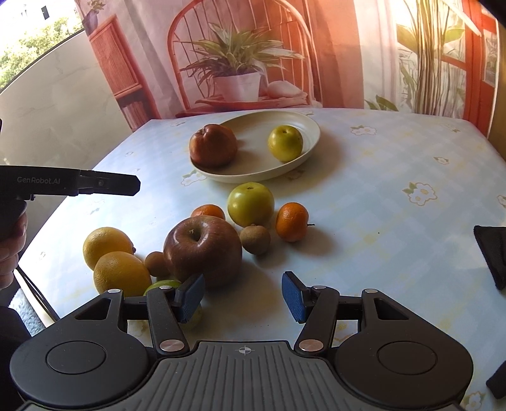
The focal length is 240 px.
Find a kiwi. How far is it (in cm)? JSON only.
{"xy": [254, 239], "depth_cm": 20.5}
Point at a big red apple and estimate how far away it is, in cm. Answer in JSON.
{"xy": [202, 249], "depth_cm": 17.1}
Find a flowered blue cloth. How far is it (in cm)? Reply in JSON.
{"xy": [379, 196], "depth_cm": 22.8}
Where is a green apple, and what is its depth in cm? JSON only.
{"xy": [285, 143], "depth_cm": 27.6}
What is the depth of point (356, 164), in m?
0.275
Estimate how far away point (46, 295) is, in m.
0.253
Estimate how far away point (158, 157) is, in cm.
43.0
